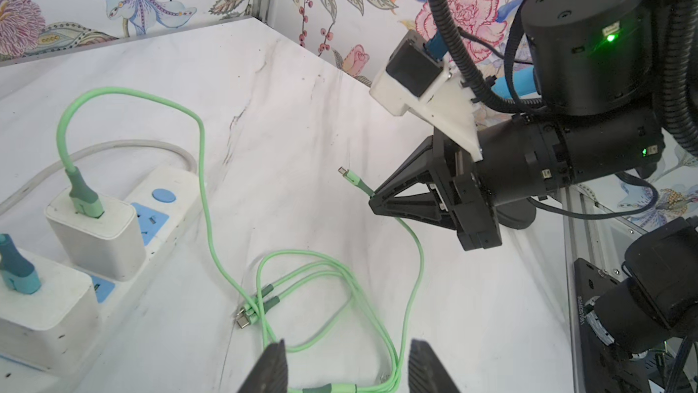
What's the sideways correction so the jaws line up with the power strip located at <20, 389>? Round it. Estimate: 0.18m to the left.
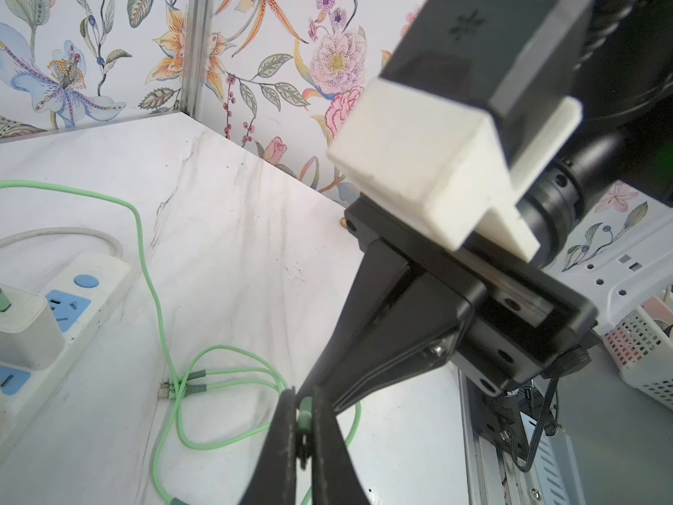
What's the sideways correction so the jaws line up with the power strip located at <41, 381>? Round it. Estimate: 0.19m to the left.
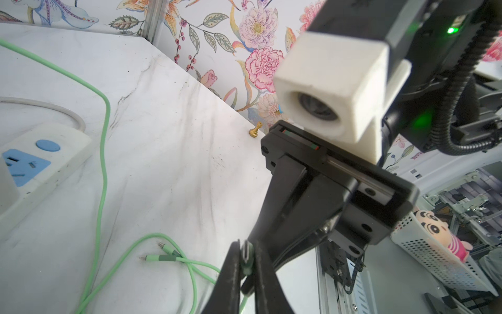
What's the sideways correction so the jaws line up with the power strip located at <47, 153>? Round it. Estimate: 0.22m to the left.
